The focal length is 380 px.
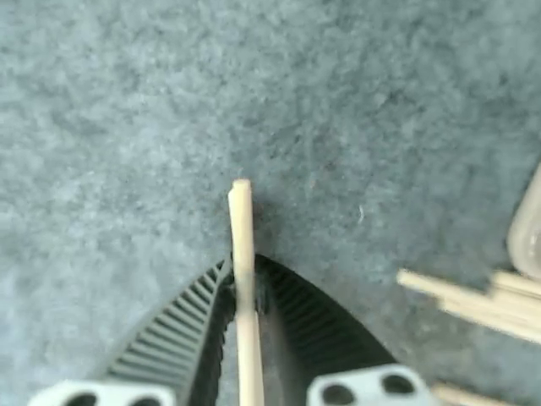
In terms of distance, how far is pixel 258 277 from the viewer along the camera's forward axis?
11.6 cm

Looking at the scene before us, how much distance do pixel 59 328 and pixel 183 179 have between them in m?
0.072

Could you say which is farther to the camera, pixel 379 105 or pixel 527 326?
pixel 527 326

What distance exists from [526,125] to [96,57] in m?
0.119

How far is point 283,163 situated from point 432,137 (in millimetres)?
43

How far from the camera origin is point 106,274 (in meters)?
0.124

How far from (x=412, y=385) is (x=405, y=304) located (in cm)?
6.1

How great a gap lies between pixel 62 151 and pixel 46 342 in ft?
0.237

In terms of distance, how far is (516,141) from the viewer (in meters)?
0.112

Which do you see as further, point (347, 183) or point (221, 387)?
point (221, 387)

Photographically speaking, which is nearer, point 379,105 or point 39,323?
point 379,105

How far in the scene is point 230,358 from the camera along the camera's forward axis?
0.437 feet

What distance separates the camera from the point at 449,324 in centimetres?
13.6

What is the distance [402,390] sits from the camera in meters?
0.075

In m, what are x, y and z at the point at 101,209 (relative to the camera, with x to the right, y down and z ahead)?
(-0.050, 0.002, 0.115)

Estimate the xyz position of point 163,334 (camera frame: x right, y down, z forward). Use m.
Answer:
(-0.025, 0.031, 0.091)

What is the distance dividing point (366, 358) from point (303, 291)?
2.8 centimetres

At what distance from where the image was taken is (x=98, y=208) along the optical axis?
11.5cm

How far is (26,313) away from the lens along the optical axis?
0.426 ft

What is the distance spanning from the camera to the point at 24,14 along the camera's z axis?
0.094 metres

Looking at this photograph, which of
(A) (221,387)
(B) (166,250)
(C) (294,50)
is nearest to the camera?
(C) (294,50)

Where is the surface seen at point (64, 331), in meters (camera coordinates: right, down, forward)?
(-0.071, 0.044, 0.133)

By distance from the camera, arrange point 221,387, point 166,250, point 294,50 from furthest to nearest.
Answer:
point 221,387 > point 166,250 > point 294,50
